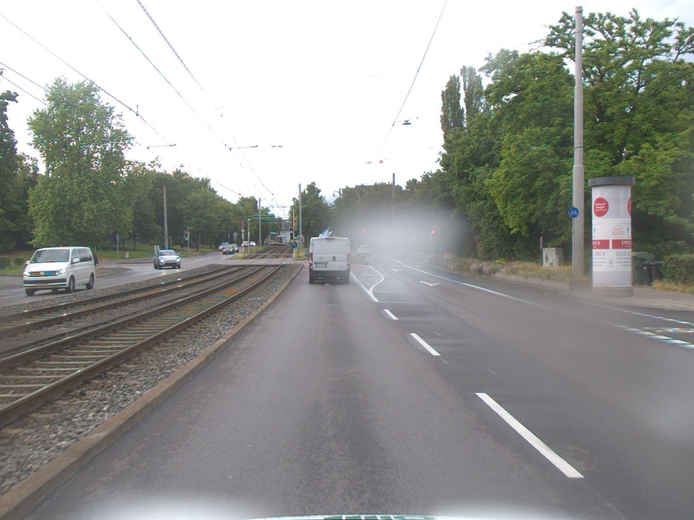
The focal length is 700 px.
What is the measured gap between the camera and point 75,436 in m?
6.03

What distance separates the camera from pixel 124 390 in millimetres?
8215

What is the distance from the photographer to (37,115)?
65.0 m

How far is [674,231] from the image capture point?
133ft

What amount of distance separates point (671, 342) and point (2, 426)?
11551 millimetres

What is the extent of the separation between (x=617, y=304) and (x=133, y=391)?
18.6 m

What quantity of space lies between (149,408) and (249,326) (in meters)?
8.01

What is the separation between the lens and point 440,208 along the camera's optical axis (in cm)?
6445

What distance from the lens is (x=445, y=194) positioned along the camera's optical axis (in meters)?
64.0

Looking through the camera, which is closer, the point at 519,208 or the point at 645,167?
the point at 645,167

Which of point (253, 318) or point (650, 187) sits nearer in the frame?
point (253, 318)

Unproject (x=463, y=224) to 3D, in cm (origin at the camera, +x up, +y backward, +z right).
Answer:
(305, -6288, 1045)

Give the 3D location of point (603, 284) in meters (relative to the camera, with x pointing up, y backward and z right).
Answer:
(-0.87, -25.95, 9.48)

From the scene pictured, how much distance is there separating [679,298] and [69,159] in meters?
53.0

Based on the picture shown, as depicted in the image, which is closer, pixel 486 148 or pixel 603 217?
pixel 603 217

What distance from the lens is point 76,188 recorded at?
60.9 meters

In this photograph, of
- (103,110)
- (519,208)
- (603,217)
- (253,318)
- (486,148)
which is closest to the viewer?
(253,318)

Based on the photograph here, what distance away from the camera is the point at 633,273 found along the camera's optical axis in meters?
31.7

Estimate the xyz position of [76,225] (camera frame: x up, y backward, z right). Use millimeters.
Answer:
(2943, -61697, -23867)

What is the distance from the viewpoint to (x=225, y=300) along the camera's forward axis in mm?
26334

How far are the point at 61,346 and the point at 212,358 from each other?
345cm

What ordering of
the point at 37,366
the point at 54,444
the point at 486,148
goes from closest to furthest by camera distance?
the point at 54,444, the point at 37,366, the point at 486,148

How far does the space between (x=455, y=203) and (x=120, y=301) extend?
4661 centimetres
